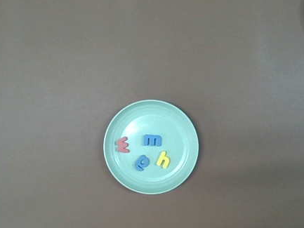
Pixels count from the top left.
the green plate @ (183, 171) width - 20.3 centimeters.
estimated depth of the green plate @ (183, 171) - 58.2 centimeters.
